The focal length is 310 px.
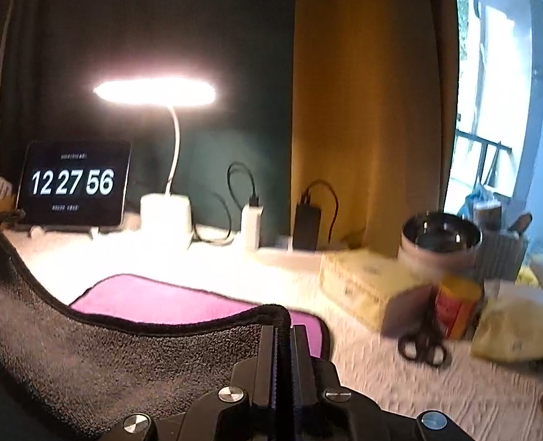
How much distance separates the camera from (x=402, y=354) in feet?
0.95

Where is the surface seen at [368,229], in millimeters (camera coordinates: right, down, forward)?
(162, 13, 500)

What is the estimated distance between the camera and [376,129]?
0.43 metres

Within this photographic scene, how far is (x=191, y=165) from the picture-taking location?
1.756 ft

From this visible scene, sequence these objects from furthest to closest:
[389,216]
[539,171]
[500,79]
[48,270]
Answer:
[500,79], [539,171], [389,216], [48,270]

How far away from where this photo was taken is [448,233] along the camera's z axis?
1.329 ft

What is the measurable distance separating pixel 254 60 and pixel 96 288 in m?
0.42

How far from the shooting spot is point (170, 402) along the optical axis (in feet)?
0.35

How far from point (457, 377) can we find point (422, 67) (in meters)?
0.42

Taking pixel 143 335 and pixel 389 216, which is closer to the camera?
pixel 143 335

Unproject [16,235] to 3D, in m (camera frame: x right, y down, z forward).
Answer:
(-0.515, 0.012, 0.465)

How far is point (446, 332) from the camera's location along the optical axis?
0.31 meters

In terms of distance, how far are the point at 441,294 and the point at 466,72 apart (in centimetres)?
239.3

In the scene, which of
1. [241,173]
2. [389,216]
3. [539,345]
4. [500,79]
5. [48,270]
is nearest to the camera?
[539,345]

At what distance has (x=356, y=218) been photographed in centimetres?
50.6

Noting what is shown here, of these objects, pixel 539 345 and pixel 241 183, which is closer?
pixel 539 345

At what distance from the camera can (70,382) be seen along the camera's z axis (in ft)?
0.37

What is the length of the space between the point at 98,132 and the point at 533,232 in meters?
2.54

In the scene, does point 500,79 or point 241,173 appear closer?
point 241,173

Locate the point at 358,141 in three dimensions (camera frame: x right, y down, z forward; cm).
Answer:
(13.5, -12.5, 46.1)

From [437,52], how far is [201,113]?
15.77 inches

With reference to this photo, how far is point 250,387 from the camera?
78mm

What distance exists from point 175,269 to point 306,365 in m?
0.38
